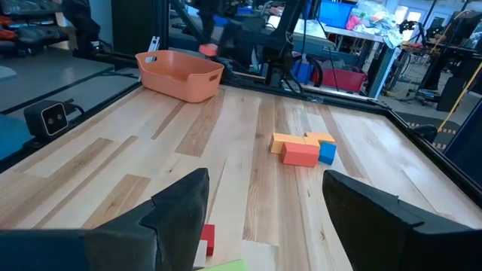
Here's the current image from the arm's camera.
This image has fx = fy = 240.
Q: To line up with the red block at 300,154, should the gripper slide right or left?
A: right
Q: In which direction, left or right, would the blue block at 328,147 need to slide to be horizontally centred in this wrist-camera image?
A: left
Q: Would the fingertips stop short of the blue block at 328,147 with the gripper advancing 60 centimetres? Yes or no?
A: no
